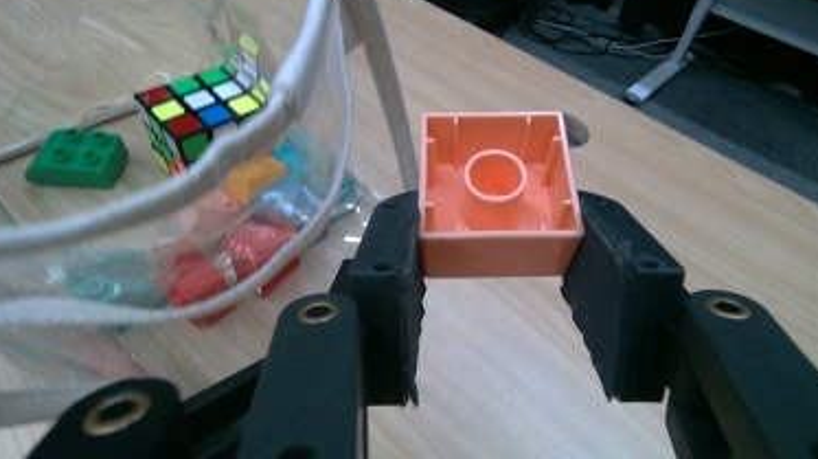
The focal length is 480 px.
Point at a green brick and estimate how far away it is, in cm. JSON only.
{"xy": [77, 157], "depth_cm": 29.3}
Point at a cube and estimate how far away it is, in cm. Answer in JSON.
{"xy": [198, 117], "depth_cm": 27.8}
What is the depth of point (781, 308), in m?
0.318
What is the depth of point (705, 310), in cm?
6.7
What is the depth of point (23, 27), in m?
0.408
